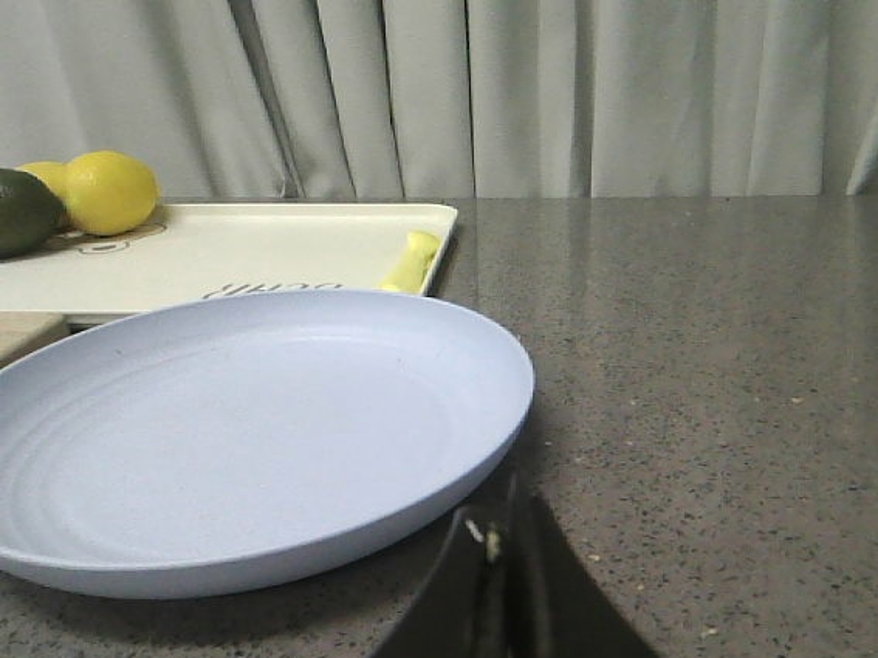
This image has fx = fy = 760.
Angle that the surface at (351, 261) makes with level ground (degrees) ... 1°
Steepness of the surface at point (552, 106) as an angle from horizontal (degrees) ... 86°
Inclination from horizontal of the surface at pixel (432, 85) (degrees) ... 85°
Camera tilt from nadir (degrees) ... 68°
